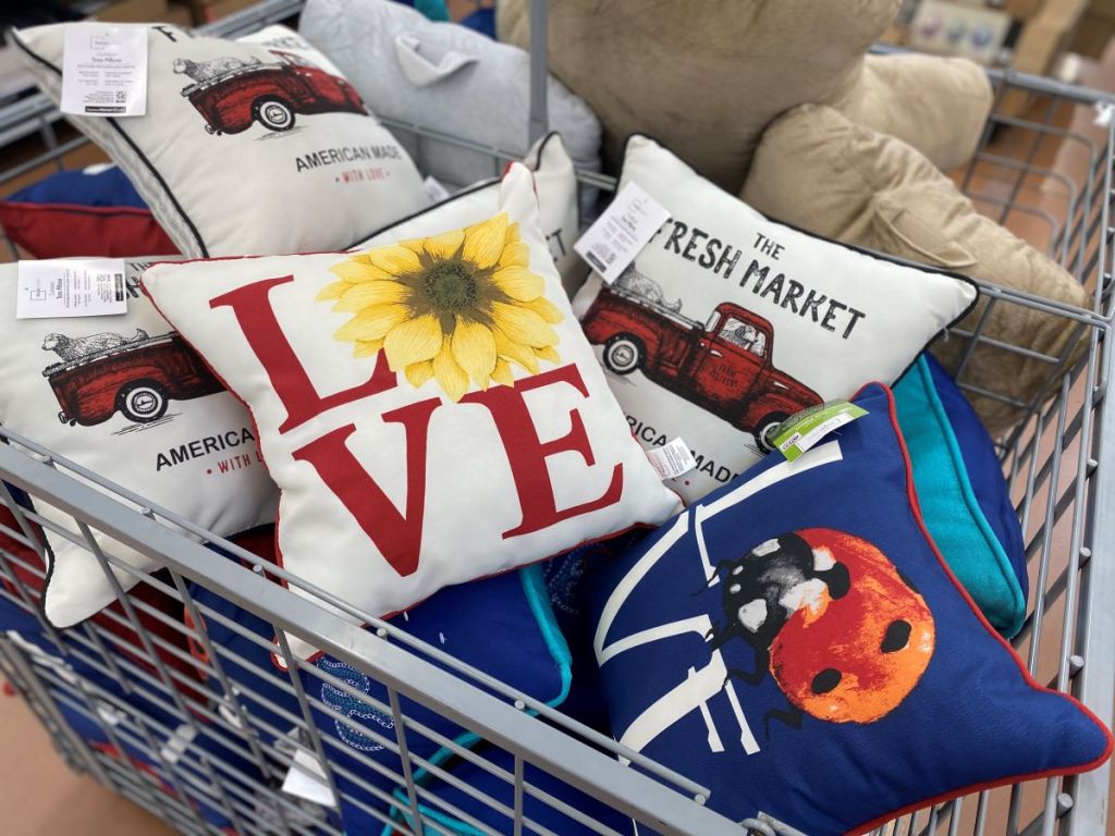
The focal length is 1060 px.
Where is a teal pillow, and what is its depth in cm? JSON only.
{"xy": [955, 502], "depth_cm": 103.1}
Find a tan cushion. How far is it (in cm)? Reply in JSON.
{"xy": [917, 229], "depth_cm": 120.6}
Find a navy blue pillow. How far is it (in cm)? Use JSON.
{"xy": [981, 469], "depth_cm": 109.1}
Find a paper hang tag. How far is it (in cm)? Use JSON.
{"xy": [72, 287], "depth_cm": 104.9}
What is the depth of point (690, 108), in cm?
132.7
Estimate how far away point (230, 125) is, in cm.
112.4
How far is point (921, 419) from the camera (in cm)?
111.6
